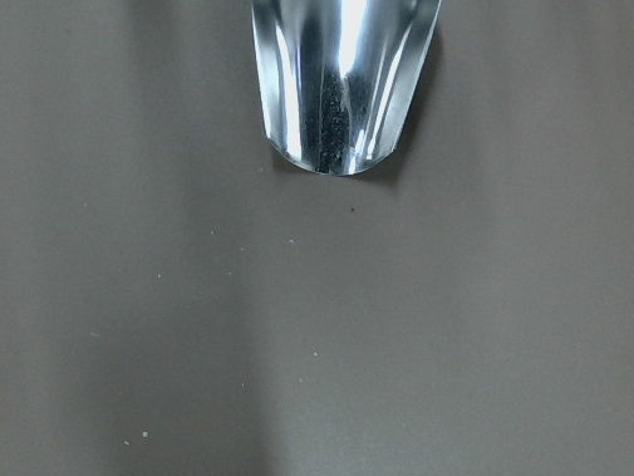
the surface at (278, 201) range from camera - 31.9 centimetres.
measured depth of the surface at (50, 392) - 31.8 centimetres.
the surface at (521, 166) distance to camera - 31.6 centimetres.
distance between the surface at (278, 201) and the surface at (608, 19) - 20.8 centimetres.
